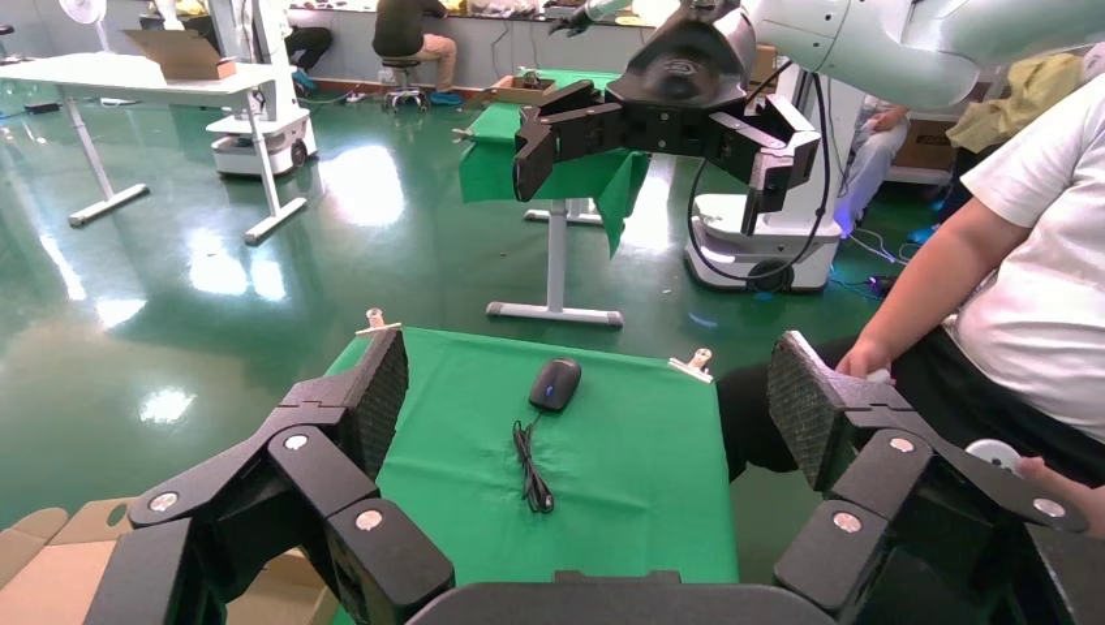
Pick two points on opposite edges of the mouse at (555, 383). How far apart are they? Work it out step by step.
Physical size ≈ 9.1 cm
Edges: (544, 412), (566, 358)
Size in the image = √((566 - 544)² + (412 - 358)²) = 58 px
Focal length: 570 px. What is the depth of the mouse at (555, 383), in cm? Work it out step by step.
Depth = focal length × physical size / size in the image = 570 × 9.1 / 58 = 89.4 cm
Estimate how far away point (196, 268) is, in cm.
222.9
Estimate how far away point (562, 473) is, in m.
0.736
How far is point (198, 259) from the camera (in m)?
2.296
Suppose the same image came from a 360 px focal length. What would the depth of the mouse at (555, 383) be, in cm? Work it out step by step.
Depth = focal length × physical size / size in the image = 360 × 9.1 / 58 = 56.5 cm
